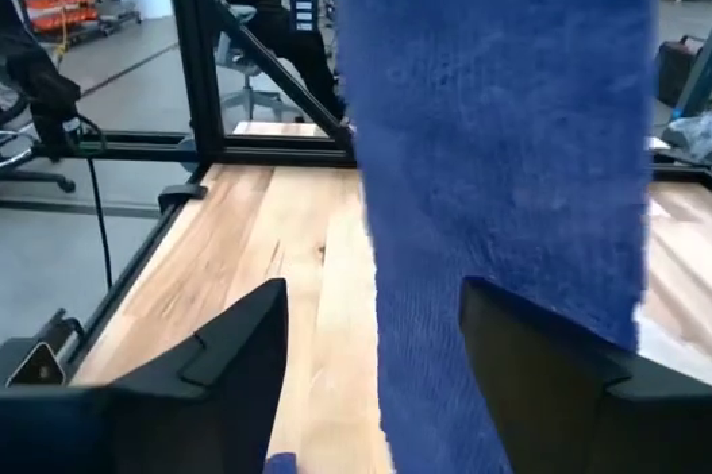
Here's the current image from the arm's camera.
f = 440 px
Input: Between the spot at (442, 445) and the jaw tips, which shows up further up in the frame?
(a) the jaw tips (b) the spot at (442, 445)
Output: a
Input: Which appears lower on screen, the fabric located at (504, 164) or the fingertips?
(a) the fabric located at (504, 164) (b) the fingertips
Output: b
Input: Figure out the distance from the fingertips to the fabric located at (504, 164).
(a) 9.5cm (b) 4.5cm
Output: b
